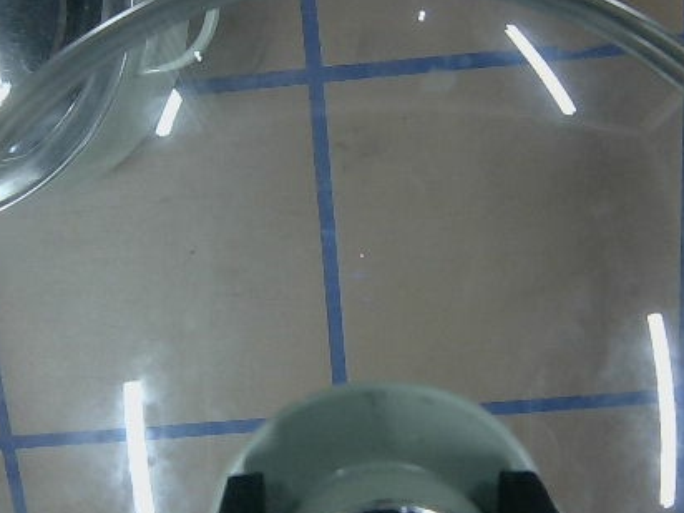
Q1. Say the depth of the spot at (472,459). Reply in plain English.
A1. It's 16.1 cm away.

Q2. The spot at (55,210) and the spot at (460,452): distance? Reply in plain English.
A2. Roughly 41.5 cm.

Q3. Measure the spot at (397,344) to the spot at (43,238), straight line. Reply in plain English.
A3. It comes to 25.0 cm.

